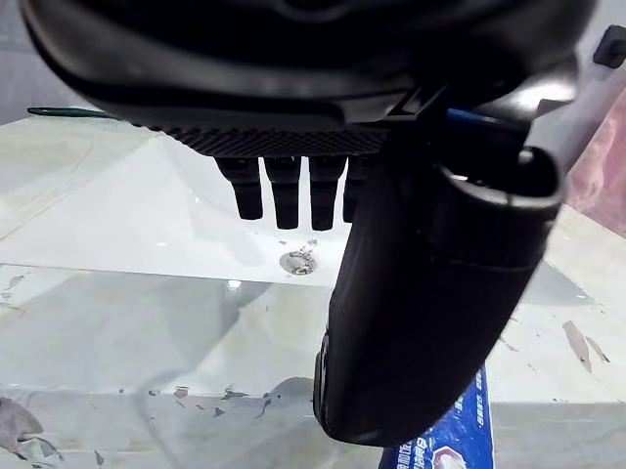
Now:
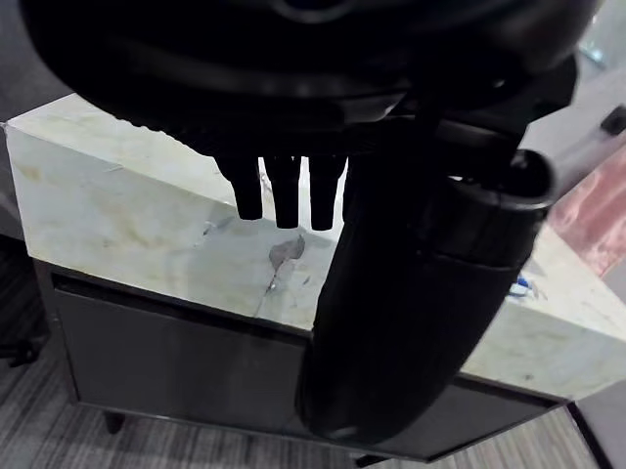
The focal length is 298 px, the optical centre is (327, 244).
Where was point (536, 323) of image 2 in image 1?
[601, 418]
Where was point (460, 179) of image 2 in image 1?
on the gripper
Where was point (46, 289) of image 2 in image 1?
out of view
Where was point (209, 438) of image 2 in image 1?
out of view
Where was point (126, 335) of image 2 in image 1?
out of view
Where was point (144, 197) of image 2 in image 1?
out of view
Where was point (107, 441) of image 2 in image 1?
out of view
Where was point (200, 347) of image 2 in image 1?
out of view
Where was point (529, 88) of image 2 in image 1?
on the gripper
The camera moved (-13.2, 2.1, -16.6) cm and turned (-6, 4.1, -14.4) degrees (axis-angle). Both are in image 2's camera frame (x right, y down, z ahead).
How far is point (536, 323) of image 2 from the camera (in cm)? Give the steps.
Match in image 1: (601, 418)
Lens distortion: small
With the camera's turn undone = (601, 418) rotated by (6, -4.1, 14.4) degrees = (508, 423)
Parallax in y = 423 - 323 = 100 px
Pixels from centre = 423 - 244 = 179 px
Depth = (focal length * move down - pixels from centre * move ahead) / parallax = (298 * 2.1 - 179 * (-16.6)) / 100 = (625.8 - (-2971.4)) / 100 = 3597.2 / 100 = 36.0 cm
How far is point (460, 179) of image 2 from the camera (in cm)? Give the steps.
Match in image 1: it moves with the camera, so can't triangulate
Estimated depth ≈ 5.2 cm
